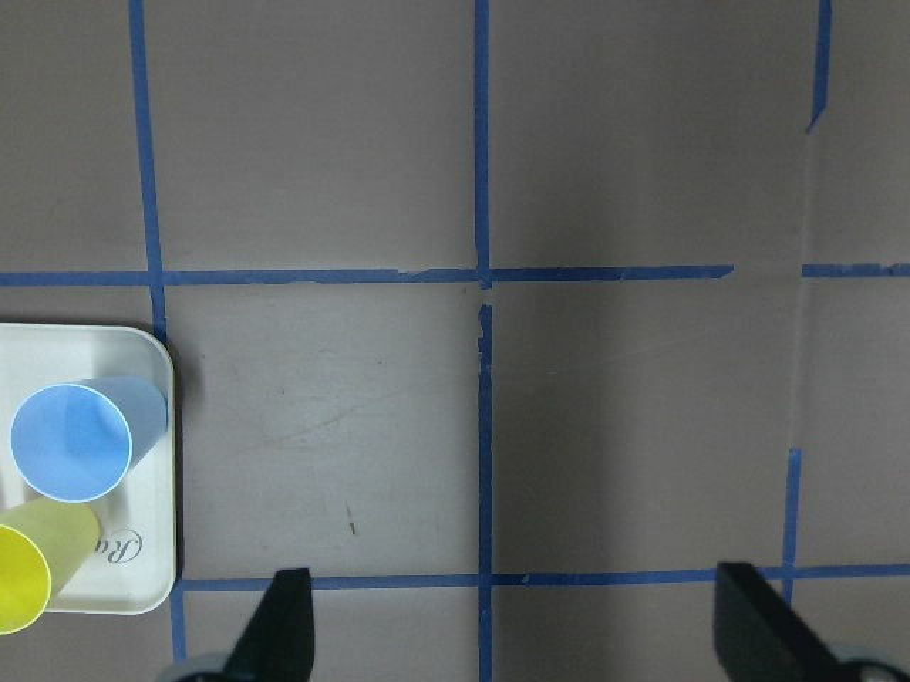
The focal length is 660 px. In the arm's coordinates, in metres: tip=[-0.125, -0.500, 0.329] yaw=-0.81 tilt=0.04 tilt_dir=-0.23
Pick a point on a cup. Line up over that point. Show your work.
Cup: pixel (80, 434)
Where the gripper would land: (466, 378)
Gap right in the image ≈ -0.276 m
Gap up in the image ≈ -0.027 m
Image right, in the arm's axes = (cos(yaw), sin(yaw)) = (cos(-0.81), sin(-0.81)) = (0.689, -0.724)
Image up, in the arm's axes = (-sin(yaw), cos(yaw)) = (0.724, 0.689)
Move = gap right × image right + gap up × image up = -0.276 × (0.689, -0.724) + (-0.027) × (0.724, 0.689) = (-0.210, 0.181) m
New position = tip + move = (-0.125, -0.500) + (-0.210, 0.181) = (-0.335, -0.319) m
Distance to move = √((-0.210)² + 0.181²) = 0.277 m
Lined up before moving (within 0.02 m)? 0.277 ≥ 0.02, so no
